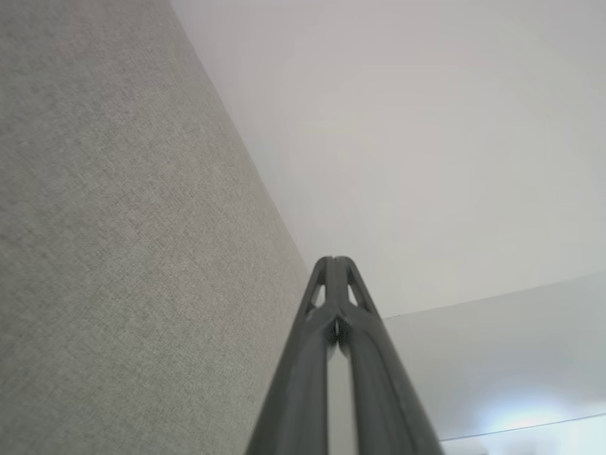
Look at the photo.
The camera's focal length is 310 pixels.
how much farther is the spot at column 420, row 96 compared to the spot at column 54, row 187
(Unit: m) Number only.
0.318
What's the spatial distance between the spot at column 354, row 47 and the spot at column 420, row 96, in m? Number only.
0.131
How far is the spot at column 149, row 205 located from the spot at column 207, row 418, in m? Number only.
0.155
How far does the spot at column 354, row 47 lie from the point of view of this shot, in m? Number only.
0.466
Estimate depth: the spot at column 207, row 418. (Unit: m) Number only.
0.226
